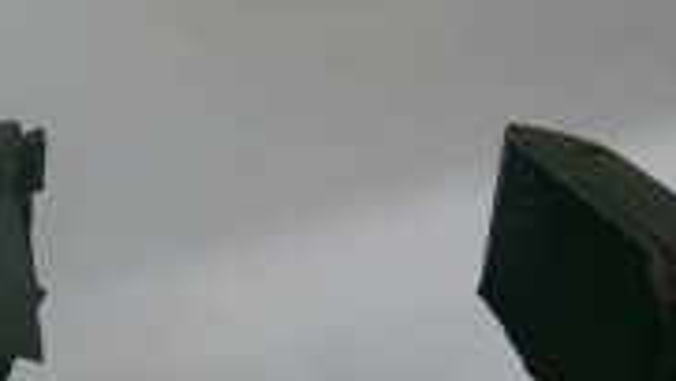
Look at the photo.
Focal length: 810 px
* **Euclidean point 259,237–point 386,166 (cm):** 4.0
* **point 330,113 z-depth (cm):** 21.0
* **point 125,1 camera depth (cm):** 23.4
